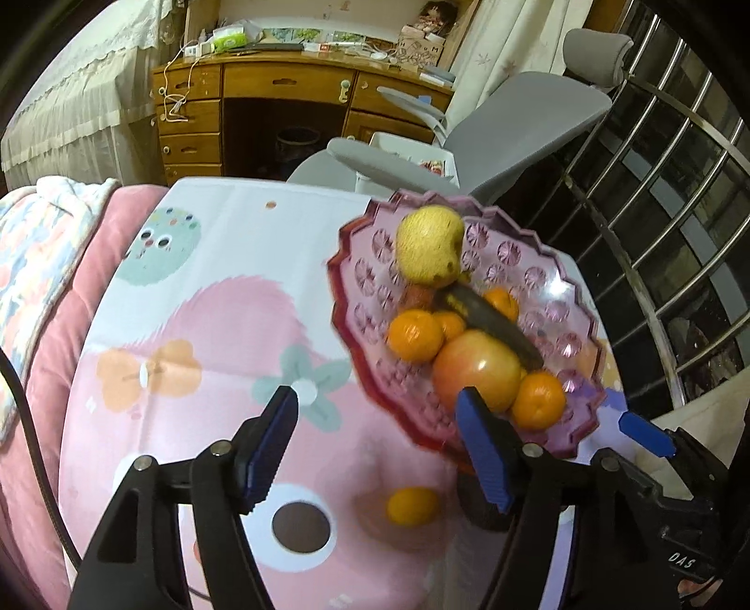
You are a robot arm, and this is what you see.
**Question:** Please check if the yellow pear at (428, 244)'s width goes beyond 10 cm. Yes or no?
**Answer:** No

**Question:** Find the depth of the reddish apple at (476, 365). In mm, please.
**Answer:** 177 mm

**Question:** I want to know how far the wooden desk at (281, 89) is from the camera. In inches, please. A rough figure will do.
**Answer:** 29 in

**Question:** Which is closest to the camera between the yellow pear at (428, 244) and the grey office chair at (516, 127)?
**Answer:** The yellow pear

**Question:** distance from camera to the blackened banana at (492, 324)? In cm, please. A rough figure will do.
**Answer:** 22 cm

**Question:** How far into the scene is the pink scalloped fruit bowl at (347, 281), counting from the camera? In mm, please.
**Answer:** 193 mm

